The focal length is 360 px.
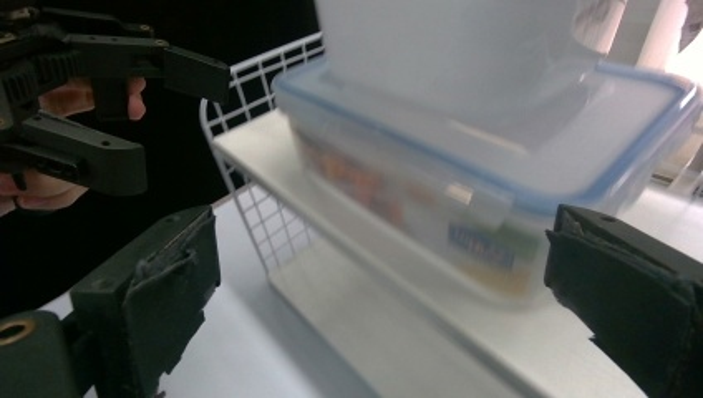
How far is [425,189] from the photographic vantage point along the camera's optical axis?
0.532 ft

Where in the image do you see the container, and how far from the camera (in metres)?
[488,166], 0.144 metres

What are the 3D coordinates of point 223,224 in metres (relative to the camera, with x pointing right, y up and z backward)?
(-0.191, -0.037, -0.541)

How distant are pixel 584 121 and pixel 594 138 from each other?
0.014 m

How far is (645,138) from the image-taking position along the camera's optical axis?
0.141 metres

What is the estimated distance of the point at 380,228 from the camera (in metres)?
0.207

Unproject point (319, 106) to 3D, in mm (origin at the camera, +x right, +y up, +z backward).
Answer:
(-17, 51, -199)

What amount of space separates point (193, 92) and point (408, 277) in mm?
167

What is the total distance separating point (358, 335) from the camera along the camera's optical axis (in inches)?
14.29

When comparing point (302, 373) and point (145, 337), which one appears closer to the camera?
point (145, 337)

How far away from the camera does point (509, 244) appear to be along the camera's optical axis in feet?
0.457

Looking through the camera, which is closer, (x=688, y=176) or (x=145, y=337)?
(x=145, y=337)

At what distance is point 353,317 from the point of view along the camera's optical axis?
37.9 cm

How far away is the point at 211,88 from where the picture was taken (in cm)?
21.7

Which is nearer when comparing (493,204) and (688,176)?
(493,204)

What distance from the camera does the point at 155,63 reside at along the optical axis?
0.679ft

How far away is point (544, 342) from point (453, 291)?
4.2 cm

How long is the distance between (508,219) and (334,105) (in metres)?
0.110
